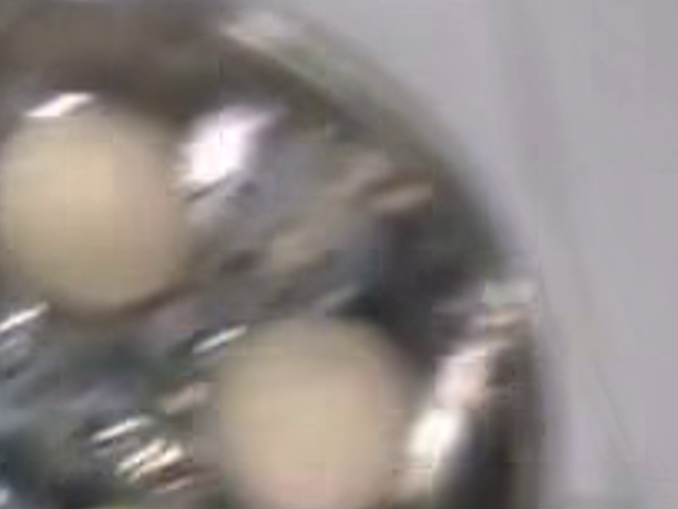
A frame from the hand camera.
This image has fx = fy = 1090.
Prompt: Estimate, in the real 3D scene, the distance from pixel [94, 490] to pixel [81, 241]. Tell me briefly.
Response: The segment joining pixel [94, 490] and pixel [81, 241] has a length of 0.09m.

Prompt: Depth reading at pixel [94, 490]? Tell me briefly.
Response: The depth of pixel [94, 490] is 0.37m.

Prompt: Is pixel [181, 380] at less than 0.24m from the camera?
Response: No

